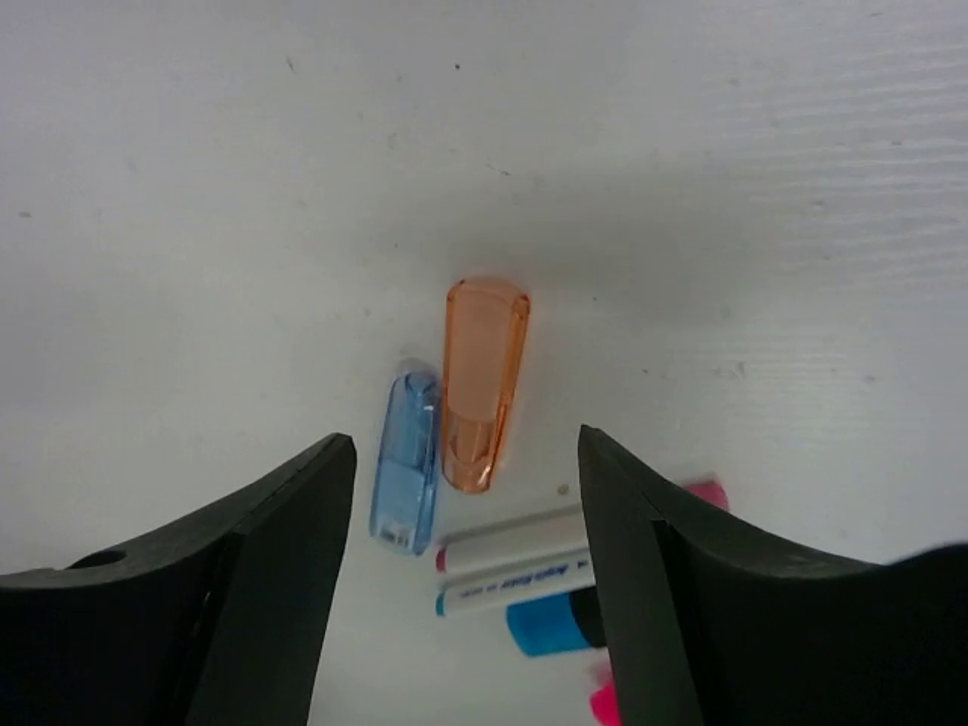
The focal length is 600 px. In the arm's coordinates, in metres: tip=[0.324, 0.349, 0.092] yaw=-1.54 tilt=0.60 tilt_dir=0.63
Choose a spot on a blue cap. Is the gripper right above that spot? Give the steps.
Blue cap: pixel (542, 623)
Spot straight below the gripper: (540, 355)
Gap right in the image ≈ 0.006 m
Gap up in the image ≈ -0.113 m
Image right, in the arm's axes = (cos(yaw), sin(yaw)) = (cos(-1.54), sin(-1.54)) = (0.031, -1.000)
Image up, in the arm's axes = (-sin(yaw), cos(yaw)) = (1.000, 0.031)
Move = gap right × image right + gap up × image up = 0.006 × (0.031, -1.000) + (-0.113) × (1.000, 0.031) = (-0.113, -0.010) m
Target = tip + move = (0.324, 0.349) + (-0.113, -0.010) = (0.211, 0.339) m
Length of the move = √((-0.113)² + (-0.010)²) = 0.113 m
Lined up (within 0.02 m)? 0.113 ≥ 0.02, so no
